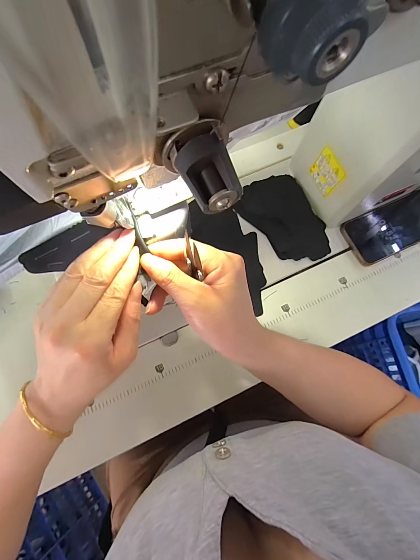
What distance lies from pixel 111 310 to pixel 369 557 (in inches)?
8.54

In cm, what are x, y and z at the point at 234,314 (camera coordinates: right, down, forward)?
(2.0, 2.8, 22.4)

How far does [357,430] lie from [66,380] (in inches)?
11.54

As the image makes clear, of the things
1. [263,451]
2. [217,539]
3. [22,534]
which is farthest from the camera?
[22,534]

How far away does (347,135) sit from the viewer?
32.0cm

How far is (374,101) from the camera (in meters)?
0.27

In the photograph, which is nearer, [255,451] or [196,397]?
[255,451]

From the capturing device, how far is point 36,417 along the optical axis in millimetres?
220

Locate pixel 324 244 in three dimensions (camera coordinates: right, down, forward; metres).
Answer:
(0.179, -0.056, 0.437)

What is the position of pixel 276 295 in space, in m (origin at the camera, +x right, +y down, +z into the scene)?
(0.100, 0.023, 0.417)

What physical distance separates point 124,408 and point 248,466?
22.1cm

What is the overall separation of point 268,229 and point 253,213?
0.03 metres

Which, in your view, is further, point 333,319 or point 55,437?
point 333,319

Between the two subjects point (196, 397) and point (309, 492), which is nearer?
point (309, 492)

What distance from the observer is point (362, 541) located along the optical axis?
0.16 metres

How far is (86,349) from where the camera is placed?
19.6 cm

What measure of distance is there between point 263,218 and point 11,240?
1.052 ft

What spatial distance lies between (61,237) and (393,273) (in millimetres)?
450

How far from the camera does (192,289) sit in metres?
0.22

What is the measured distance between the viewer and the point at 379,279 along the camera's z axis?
16.67 inches

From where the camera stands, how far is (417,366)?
0.71m

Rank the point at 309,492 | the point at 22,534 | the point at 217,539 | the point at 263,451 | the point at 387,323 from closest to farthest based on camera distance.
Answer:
the point at 217,539
the point at 309,492
the point at 263,451
the point at 22,534
the point at 387,323

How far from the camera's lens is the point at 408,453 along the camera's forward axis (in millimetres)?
233
